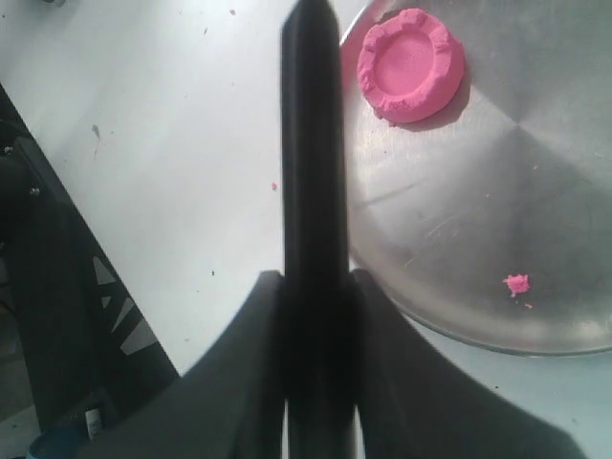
**What is the distance between the spot at x=77, y=241 and the spot at x=556, y=64, measured point to point?
a. 86.2 cm
b. 43.1 cm**
b

**What is the distance between the spot at x=337, y=416 and the spot at x=217, y=86, measured point to point?
a. 24.9 cm
b. 36.5 cm
c. 53.6 cm**
b

**What is the distance between the spot at x=344, y=435 and the spot at x=39, y=207, measured point to point?
a. 84.7 cm
b. 49.2 cm
c. 145.9 cm**
b

**checking depth order, the spot at x=556, y=64 or the spot at x=39, y=207 nearer the camera?
a. the spot at x=39, y=207
b. the spot at x=556, y=64**
b

**Let me know whether the spot at x=337, y=416 is farther from the camera than 20 cm.
a. No
b. Yes**
a

**So how far away from us is the spot at x=77, y=241 in this picture?
a. 25.5 cm
b. 46.7 cm**
b

